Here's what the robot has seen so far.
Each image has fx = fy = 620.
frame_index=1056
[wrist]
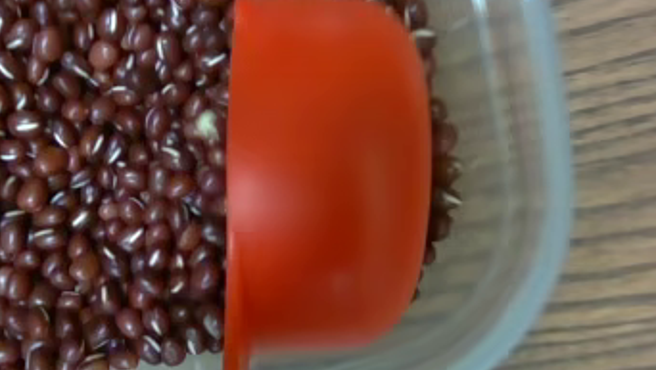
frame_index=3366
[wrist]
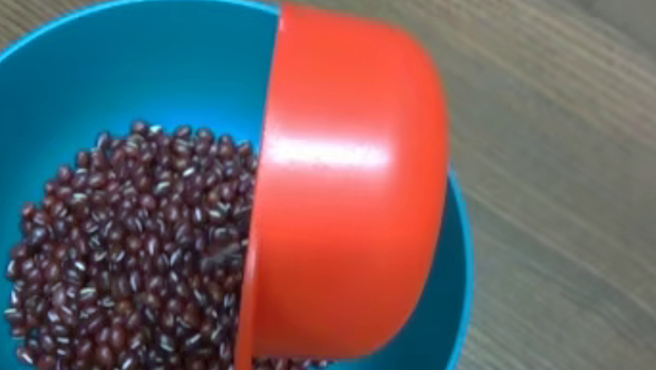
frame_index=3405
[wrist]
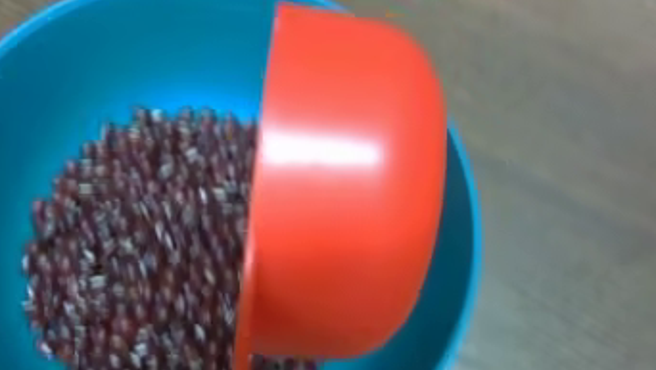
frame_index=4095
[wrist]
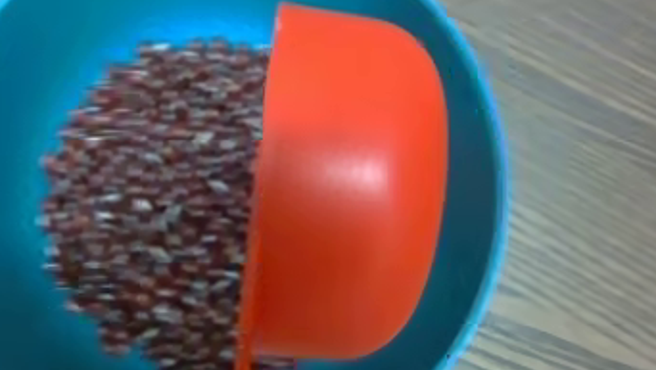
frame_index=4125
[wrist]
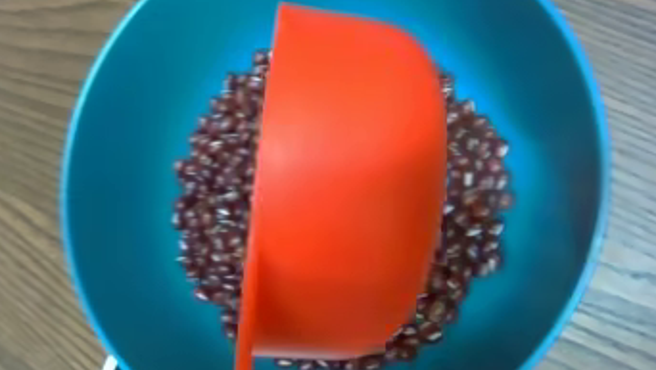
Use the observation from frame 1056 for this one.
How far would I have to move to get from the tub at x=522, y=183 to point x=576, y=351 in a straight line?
5.4 centimeters.
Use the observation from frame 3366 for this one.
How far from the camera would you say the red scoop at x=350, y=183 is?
10.1 centimeters.
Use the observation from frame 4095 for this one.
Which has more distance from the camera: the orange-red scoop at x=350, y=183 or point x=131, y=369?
Point x=131, y=369.
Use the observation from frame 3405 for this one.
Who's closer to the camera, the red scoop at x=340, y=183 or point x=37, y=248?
The red scoop at x=340, y=183.
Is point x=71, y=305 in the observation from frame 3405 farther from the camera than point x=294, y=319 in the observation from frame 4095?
Yes.
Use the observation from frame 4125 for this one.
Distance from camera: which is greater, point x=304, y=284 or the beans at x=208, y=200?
The beans at x=208, y=200.
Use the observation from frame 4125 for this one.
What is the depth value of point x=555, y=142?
19.6 centimeters.
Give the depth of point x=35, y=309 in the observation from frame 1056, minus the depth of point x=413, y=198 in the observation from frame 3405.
3.5 centimeters.
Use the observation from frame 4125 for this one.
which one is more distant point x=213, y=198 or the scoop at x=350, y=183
Point x=213, y=198.
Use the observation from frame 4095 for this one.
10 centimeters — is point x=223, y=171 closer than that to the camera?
No.
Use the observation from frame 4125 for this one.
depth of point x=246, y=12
23.5 centimeters.
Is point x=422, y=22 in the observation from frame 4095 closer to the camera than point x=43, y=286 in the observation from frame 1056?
No.
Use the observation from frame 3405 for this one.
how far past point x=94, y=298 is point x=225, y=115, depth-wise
4.3 centimeters.
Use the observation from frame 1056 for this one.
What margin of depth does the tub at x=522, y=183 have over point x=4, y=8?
5.0 centimeters.
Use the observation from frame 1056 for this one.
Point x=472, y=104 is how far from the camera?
18.1 centimeters.
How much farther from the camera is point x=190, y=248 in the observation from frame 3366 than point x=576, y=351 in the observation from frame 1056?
2.9 centimeters.
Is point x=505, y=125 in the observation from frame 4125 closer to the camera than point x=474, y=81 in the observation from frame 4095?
No.
